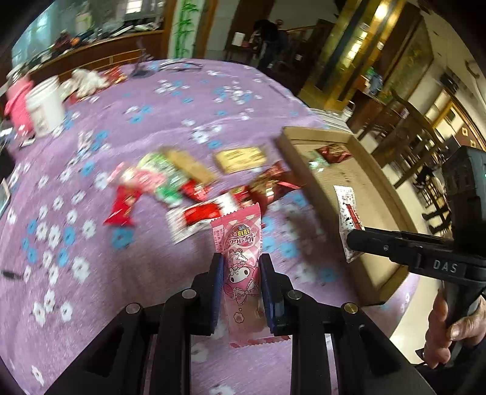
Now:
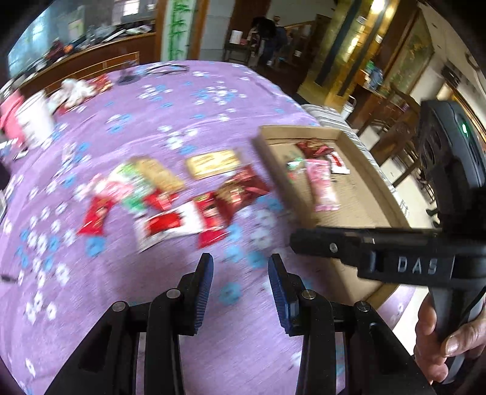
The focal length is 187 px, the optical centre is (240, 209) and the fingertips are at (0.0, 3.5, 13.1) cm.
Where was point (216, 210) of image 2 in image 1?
[251, 202]
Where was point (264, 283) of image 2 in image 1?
[297, 272]
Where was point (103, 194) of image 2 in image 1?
[132, 182]
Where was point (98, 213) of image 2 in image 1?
[127, 202]
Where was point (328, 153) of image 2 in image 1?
[342, 155]
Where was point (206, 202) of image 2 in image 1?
[242, 194]
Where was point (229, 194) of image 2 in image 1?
[264, 187]
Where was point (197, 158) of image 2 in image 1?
[227, 152]
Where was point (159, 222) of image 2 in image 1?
[197, 213]
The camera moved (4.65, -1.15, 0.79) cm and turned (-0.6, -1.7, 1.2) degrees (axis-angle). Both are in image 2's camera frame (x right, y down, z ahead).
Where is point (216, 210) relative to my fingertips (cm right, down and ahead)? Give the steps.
In image 1: (251, 202)
Lens distortion: small
With the camera's turn undone = (251, 202) rotated by (0.6, 1.7, -1.2) degrees = (256, 200)
Disparity in x = 256 - 216 = 40 px
Pixels from centre = 256 - 240 = 16 px
Depth = (focal length · move right - pixels from centre · move ahead) / disparity = (187 · 4.65 - 16 · 0.79) / 40 = (869.55 - 12.64) / 40 = 856.91 / 40 = 21.4 cm
Right of the camera = (x - centre x) · depth / focal length = (216 - 240) · 21.4 / 187 = -2.7 cm
Down from the camera = (y - centre y) · depth / focal length = (210 - 209) · 21.4 / 187 = 0.1 cm
From the fingertips = (right, down, depth) - fingertips = (-2.7, 0.1, 21.4) - (0.0, 3.5, 13.1) = (-2.7, -3.4, 8.3) cm
Would closing now pinch that exact spot? no
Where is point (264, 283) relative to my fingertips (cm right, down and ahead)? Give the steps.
In image 1: (297, 272)
Lens distortion: too large to triangulate
Depth by eye ≈ 18.9 cm
Right of the camera ≈ 2.6 cm
Down from the camera ≈ 8.0 cm
From the fingertips = (right, down, depth) - fingertips = (2.6, 8.0, 18.9) - (0.0, 3.5, 13.1) = (2.6, 4.5, 5.8) cm
Would closing now pinch that exact spot? no
